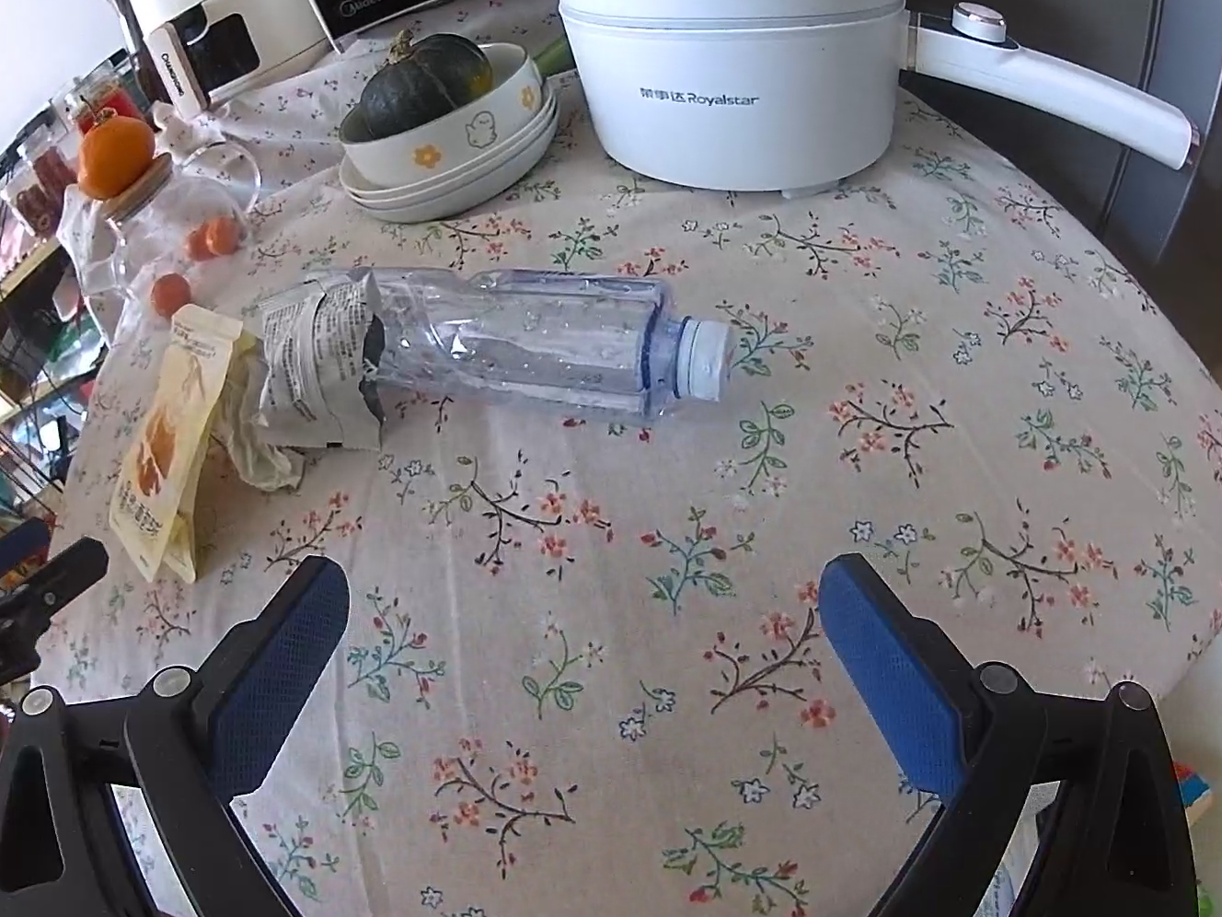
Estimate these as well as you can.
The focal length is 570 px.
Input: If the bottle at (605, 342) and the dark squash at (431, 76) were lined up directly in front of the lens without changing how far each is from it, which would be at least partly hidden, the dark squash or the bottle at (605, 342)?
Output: The dark squash.
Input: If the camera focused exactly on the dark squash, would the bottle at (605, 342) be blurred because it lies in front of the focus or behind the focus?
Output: In front of the focus.
